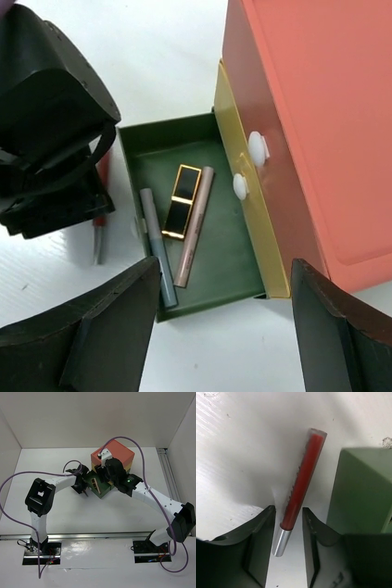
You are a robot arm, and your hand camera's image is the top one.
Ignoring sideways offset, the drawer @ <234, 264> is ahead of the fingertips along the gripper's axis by thirteen centimetres.
